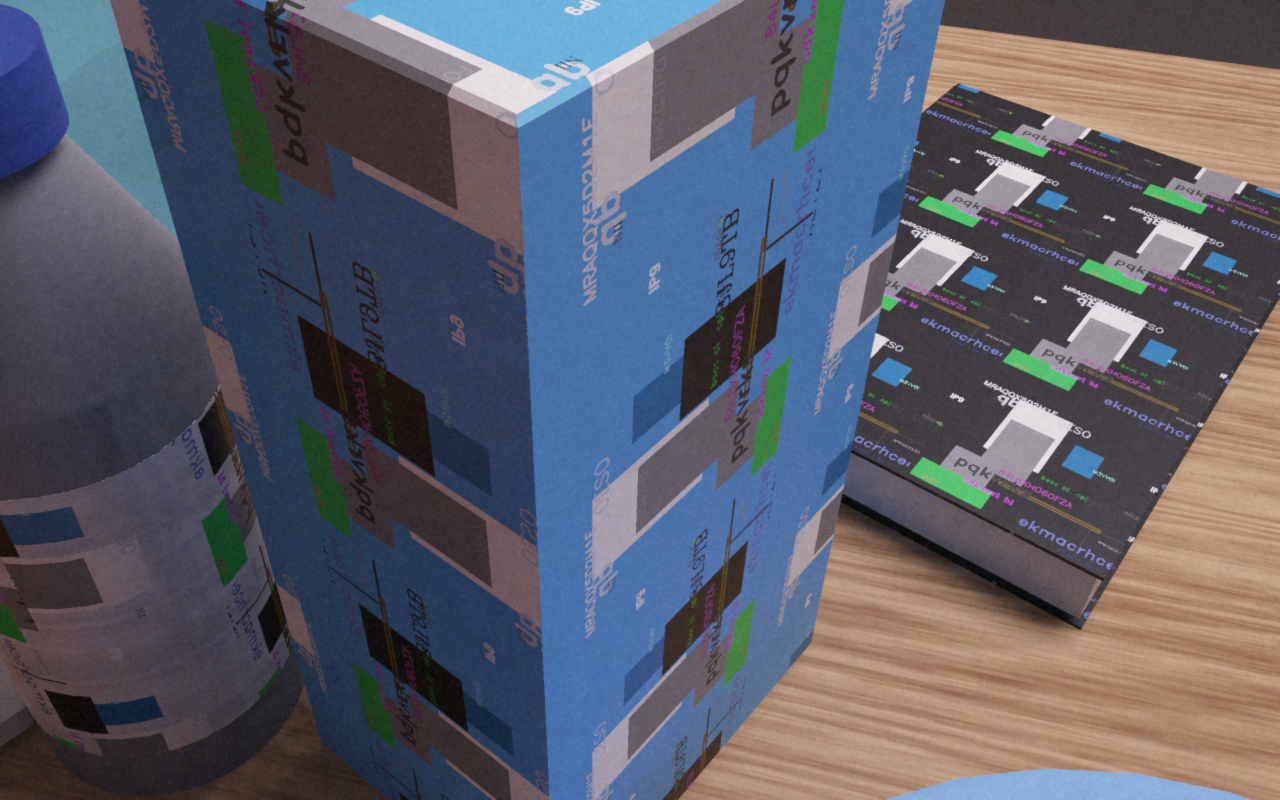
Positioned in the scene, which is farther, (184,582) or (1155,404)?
(1155,404)

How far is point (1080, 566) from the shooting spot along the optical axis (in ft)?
0.873

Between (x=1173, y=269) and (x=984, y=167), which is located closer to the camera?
(x=1173, y=269)

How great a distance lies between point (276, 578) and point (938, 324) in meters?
0.193

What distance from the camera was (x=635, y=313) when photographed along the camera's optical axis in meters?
0.138

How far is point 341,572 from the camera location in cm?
19.0

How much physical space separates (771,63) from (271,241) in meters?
0.064

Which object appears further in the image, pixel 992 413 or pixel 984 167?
pixel 984 167

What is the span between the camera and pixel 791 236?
0.533 feet

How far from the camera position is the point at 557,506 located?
144 mm

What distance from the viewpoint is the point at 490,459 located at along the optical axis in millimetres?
140

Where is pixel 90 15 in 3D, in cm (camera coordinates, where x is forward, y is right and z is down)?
(46.9, -21.5, -15.1)

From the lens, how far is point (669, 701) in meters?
0.210

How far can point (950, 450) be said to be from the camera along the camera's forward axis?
0.292m

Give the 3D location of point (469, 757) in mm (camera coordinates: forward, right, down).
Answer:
(198, -28, 59)

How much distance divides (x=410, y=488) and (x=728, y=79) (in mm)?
67

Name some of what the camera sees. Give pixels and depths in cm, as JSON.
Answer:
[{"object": "book", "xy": [1051, 342], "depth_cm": 32.3}]

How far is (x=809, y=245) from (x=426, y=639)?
8.2cm
